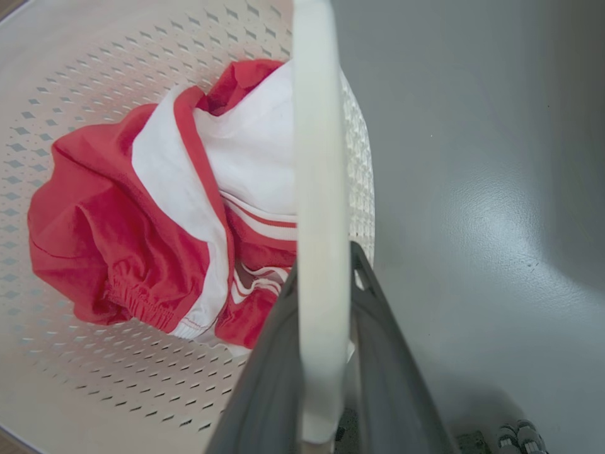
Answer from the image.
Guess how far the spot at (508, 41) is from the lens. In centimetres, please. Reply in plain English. The spot at (508, 41) has a depth from the camera of 30.5 centimetres.
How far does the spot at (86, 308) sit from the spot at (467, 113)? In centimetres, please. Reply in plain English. The distance from the spot at (467, 113) to the spot at (86, 308) is 38.3 centimetres.
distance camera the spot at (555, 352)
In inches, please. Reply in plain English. In camera coordinates, the spot at (555, 352) has a depth of 11.5 inches.
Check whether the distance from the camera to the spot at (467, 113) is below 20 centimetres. No.
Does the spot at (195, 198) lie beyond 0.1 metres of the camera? Yes.
